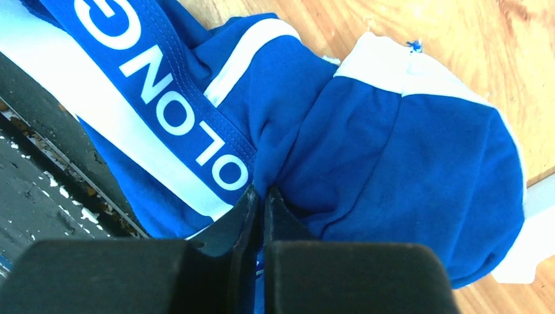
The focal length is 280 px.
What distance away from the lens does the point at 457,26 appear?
13.3 centimetres

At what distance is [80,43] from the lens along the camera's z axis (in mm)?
112

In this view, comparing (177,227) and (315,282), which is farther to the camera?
(177,227)

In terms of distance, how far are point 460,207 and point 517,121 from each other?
76 mm

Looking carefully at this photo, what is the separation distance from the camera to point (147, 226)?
15.2 centimetres

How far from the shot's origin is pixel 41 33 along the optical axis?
0.376 ft

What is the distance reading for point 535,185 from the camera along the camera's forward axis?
0.513 ft

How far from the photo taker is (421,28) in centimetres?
13.3

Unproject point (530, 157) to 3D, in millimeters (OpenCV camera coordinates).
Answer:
(141, 1, 154)

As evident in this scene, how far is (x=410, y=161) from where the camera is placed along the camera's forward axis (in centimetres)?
11.7

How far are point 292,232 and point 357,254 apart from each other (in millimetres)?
53

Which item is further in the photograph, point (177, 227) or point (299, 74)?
point (177, 227)

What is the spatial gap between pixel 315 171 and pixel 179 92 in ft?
0.233

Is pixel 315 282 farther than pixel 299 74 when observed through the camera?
No

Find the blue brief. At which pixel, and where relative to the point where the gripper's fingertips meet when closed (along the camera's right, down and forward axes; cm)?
(366, 144), offset (4.6, -2.4, -2.6)

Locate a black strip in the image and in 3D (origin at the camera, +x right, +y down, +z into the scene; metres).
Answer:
(40, 184), at (-0.129, 0.016, 0.154)

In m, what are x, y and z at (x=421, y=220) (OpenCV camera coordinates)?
(0.061, 0.027, 0.116)

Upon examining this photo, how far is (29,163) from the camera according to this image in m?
0.150

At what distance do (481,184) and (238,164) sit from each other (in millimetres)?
106
